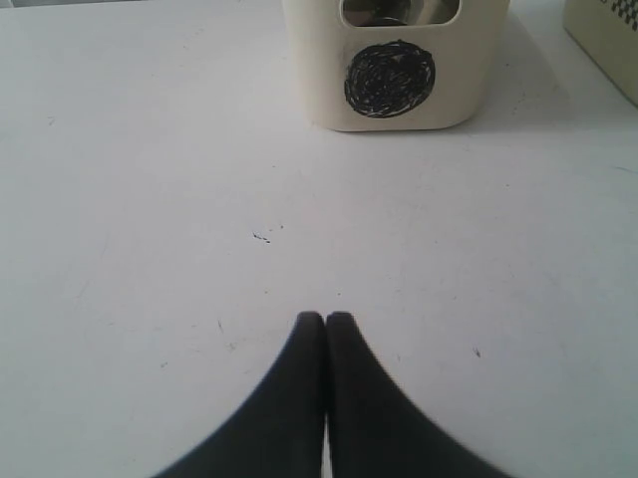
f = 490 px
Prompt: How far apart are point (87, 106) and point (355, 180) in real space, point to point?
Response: Roughly 269 mm.

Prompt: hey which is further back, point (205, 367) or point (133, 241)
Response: Point (133, 241) lies farther out.

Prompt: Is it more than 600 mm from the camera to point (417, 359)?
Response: nope

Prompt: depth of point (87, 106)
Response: Approximately 456 mm.

